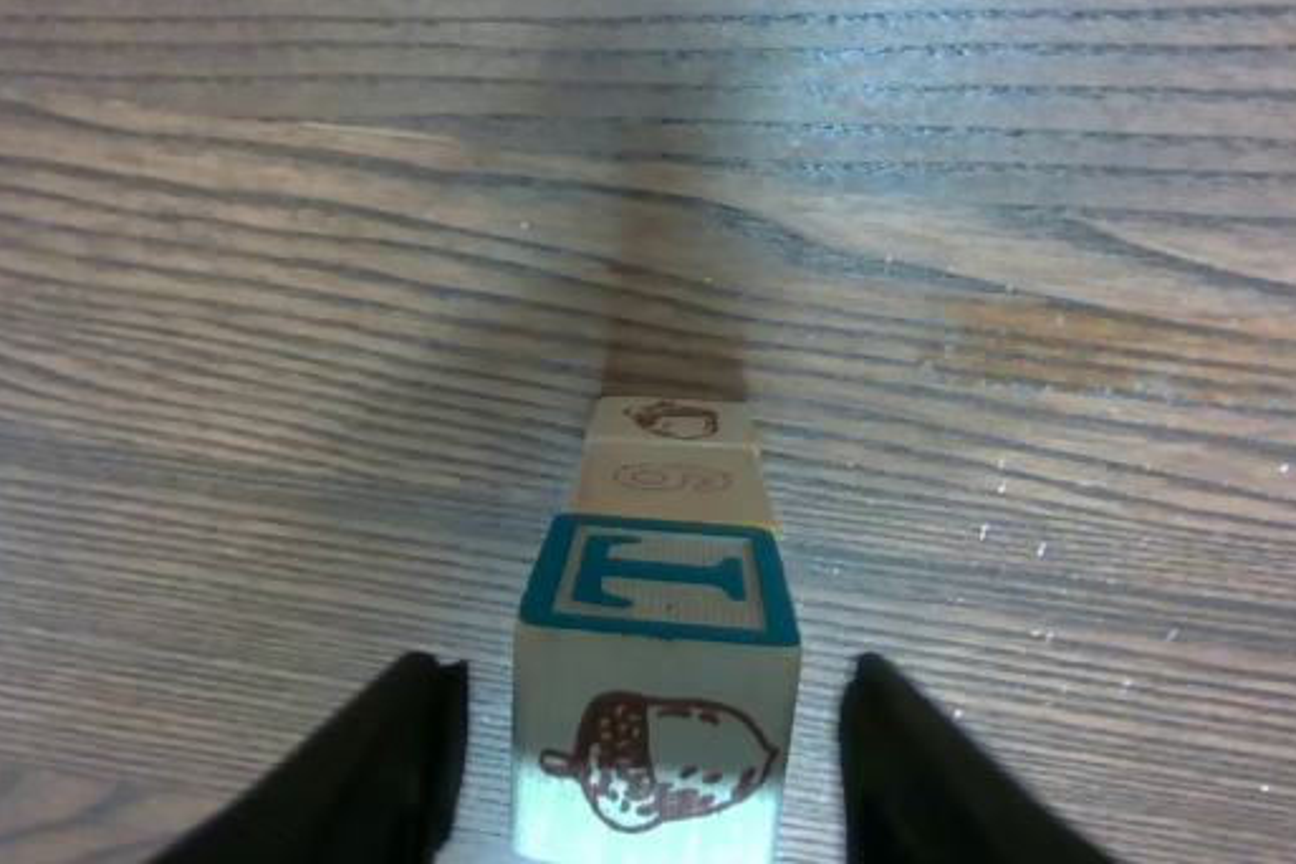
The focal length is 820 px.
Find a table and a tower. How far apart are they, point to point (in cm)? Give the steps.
Table: at (114, 284), depth ≈ 17.2 cm
Tower: at (653, 584), depth ≈ 9.6 cm
Difference across the image ≈ 12.1 cm
Depth difference = 17.2 - 9.6 = 7.6 cm
Straight-line distance = √(difference across the image² + depth difference²) = √(12.1² + 7.6²) = 14.3 cm
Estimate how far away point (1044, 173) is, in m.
0.154
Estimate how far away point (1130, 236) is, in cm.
15.6
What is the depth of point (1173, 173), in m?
0.153
